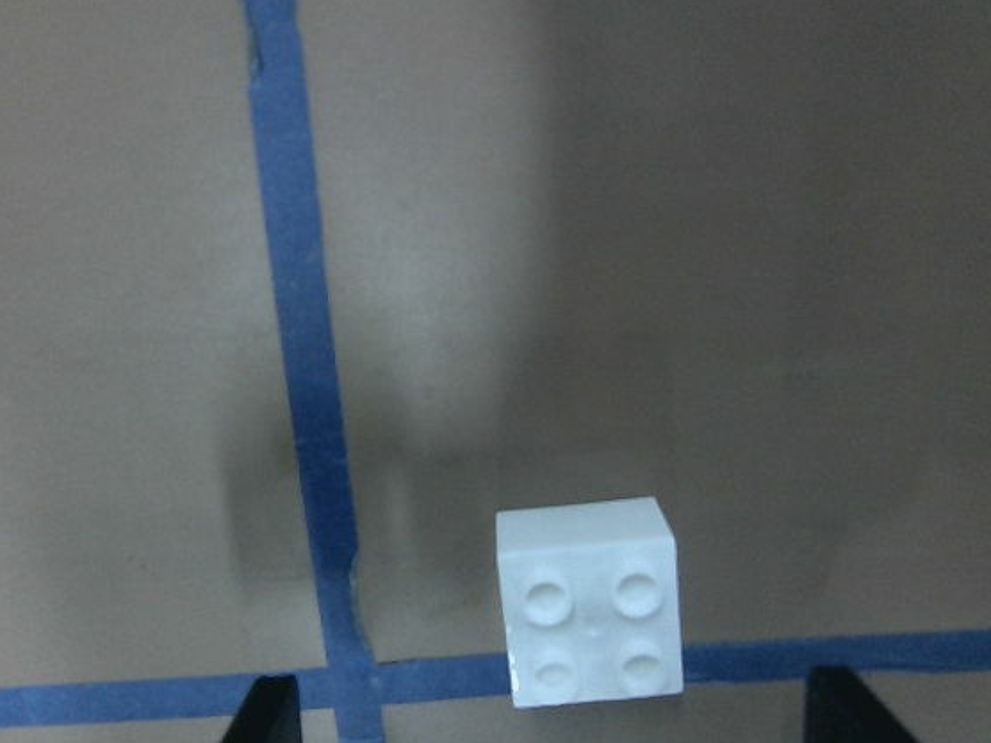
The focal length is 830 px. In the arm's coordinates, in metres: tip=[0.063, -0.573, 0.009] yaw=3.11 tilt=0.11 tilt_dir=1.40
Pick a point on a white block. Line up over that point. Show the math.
White block: pixel (587, 572)
Spot straight below the gripper: (546, 689)
Offset right in the picture ~ 0.007 m
Offset up in the picture ~ 0.027 m
Picture right, in the arm's axes = (cos(yaw), sin(yaw)) = (cos(3.11), sin(3.11)) = (-1.000, 0.032)
Picture up, in the arm's axes = (-sin(yaw), cos(yaw)) = (-0.032, -1.000)
Move = offset right * picture right + offset up * picture up = 0.007 * (-1.000, 0.032) + 0.027 * (-0.032, -1.000) = (-0.008, -0.027) m
New position = tip + move = (0.063, -0.573) + (-0.008, -0.027) = (0.055, -0.600) m
Distance to move = sqrt((-0.008)**2 + (-0.027)**2) = 0.028 m
Lined up already (within 0.02 m)? 0.028 >= 0.02, so no
